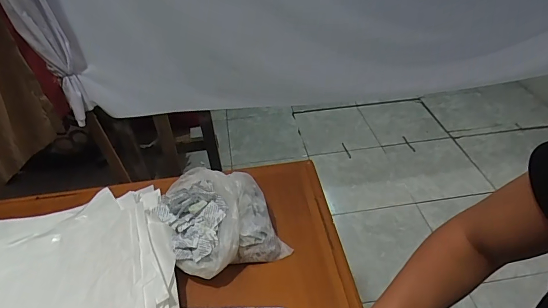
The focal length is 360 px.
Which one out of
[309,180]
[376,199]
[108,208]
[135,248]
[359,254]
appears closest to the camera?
[135,248]

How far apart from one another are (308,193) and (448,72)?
66.9 centimetres

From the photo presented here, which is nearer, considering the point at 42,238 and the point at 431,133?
the point at 42,238

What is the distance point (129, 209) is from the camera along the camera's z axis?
0.585 m

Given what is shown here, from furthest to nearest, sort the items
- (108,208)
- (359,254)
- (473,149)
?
(473,149) → (359,254) → (108,208)

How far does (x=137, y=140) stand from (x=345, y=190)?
0.913 m

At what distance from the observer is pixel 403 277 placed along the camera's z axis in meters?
0.405

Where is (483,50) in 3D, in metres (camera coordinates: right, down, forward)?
(0.590, -0.290, 1.005)

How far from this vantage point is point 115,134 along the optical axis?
4.591ft

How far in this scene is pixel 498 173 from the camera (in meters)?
1.626

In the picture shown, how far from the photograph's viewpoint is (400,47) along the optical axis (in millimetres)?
913

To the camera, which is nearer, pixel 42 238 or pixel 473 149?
pixel 42 238

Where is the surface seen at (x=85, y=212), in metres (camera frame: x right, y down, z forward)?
(-0.320, 0.098, 0.604)

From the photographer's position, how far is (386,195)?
157.7 centimetres

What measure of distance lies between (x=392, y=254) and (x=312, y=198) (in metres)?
0.858

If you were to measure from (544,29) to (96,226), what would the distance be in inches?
45.83

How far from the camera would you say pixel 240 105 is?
1031 millimetres

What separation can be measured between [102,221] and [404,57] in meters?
0.820

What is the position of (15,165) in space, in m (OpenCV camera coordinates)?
(-0.608, 0.028, 0.841)

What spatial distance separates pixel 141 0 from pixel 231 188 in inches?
20.25

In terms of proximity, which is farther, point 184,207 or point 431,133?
point 431,133

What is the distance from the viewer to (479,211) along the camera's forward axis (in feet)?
1.227

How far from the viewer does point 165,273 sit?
505 millimetres
